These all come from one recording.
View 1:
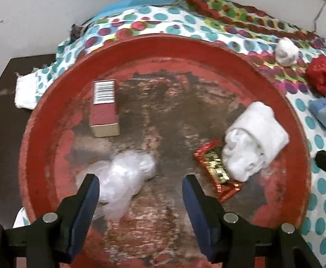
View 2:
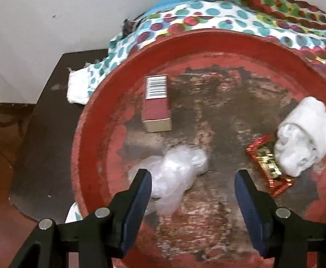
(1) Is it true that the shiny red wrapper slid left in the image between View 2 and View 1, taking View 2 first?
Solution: yes
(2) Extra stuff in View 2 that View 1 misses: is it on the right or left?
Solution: left
